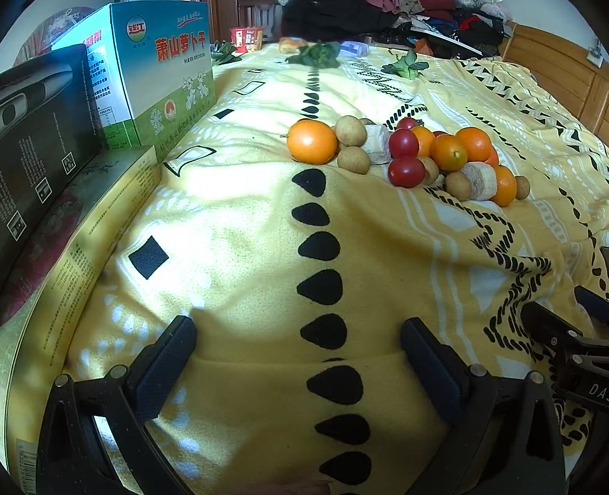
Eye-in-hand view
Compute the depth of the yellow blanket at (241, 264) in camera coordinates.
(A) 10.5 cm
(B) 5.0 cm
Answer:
A
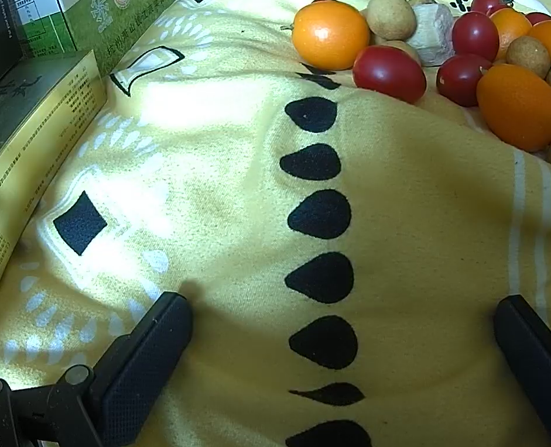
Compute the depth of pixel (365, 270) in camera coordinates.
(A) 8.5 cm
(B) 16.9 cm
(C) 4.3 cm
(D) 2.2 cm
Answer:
A
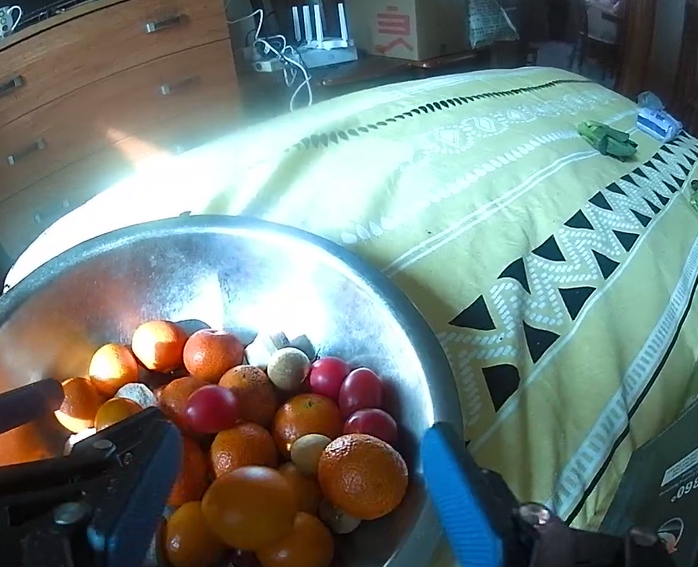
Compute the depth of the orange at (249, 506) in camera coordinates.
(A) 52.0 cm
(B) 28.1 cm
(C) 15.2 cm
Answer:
C
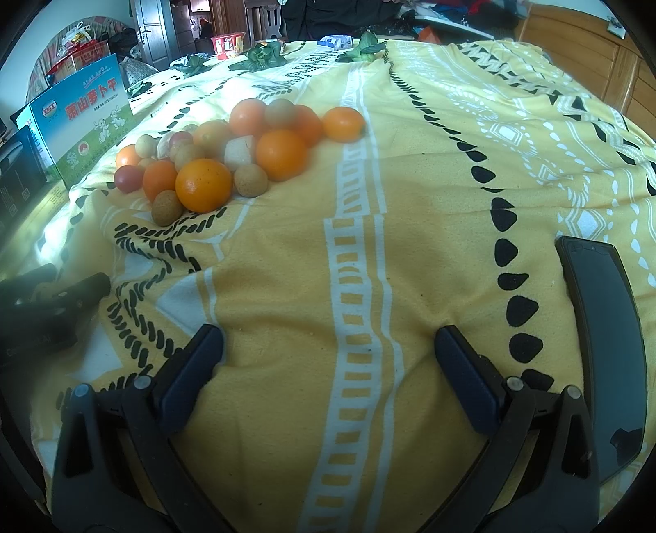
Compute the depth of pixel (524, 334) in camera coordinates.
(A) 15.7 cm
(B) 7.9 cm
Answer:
B
